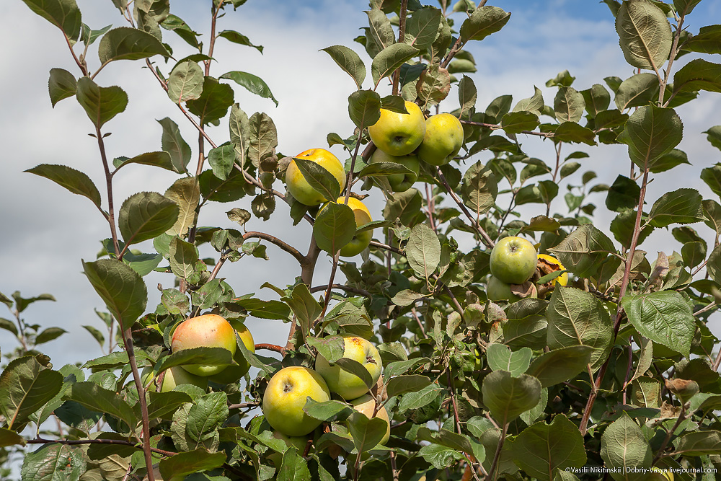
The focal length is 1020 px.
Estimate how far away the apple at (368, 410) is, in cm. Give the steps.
Edge pixels: (355, 399), (387, 441)
Real span ≈ 5.7 cm
Span in pixels = √((387 - 355)² + (441 - 399)²) = 53 px
Distance from the camera = focal length · real span / span in pixels = 1020 · 5.7 / 53 = 109.7 cm
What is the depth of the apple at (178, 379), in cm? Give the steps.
Edge pixels: (141, 379), (207, 377)
Real span ≈ 7.1 cm
Span in pixels = √((207 - 141)² + (379 - 377)²) = 66 px
Distance from the camera = focal length · real span / span in pixels = 1020 · 7.1 / 66 = 109.7 cm
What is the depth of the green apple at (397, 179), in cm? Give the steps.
Edge pixels: (370, 162), (419, 162)
Real span ≈ 6.0 cm
Span in pixels = 419 - 370 = 49 px
Distance from the camera = focal length · real span / span in pixels = 1020 · 6.0 / 49 = 124.9 cm
